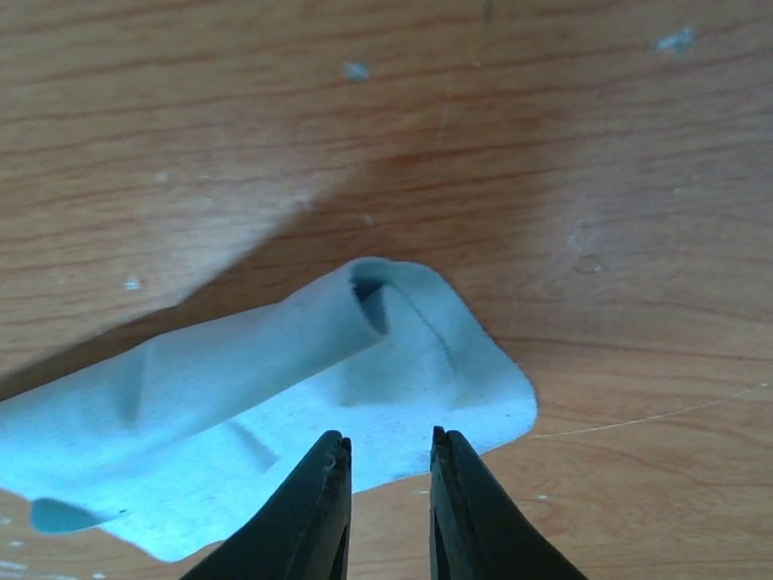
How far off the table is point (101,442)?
It's 1.5 centimeters up.
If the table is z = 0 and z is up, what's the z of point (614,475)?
Its height is 0.0 centimeters.
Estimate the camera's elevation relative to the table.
It's 7.1 centimeters up.
